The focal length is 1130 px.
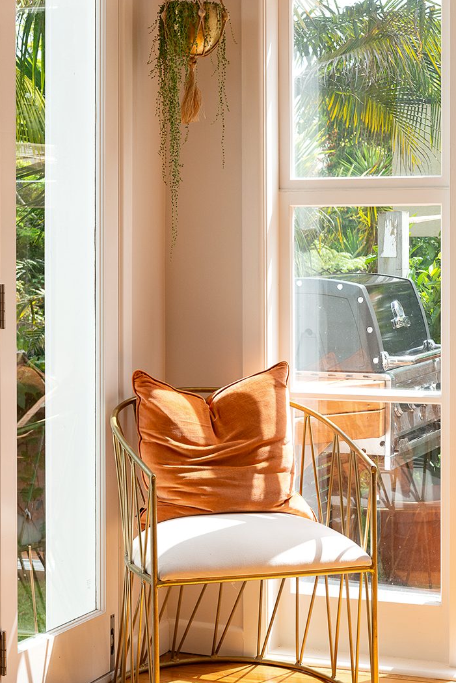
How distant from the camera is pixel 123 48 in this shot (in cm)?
360

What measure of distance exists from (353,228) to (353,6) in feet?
2.44

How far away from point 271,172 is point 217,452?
985 mm

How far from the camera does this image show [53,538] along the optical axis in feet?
11.1

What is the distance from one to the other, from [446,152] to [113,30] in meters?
1.15

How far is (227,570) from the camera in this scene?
317cm

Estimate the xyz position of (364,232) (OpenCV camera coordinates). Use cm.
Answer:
(46, -37, 380)

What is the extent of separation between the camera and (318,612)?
388cm

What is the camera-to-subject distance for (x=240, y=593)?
3.82 metres

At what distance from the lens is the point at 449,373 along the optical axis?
3724mm

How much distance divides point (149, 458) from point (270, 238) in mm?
886

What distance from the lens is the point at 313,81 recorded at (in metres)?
3.82

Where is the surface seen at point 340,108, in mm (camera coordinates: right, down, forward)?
(381, -788, 3798)

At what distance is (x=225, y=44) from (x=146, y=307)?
0.92 m

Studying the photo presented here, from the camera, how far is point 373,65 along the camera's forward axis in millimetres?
3749

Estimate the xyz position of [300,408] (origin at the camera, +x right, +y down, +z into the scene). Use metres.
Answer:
(0.24, 0.22, 3.73)

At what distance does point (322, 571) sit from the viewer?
3.23 meters

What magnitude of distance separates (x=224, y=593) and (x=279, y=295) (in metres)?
1.03
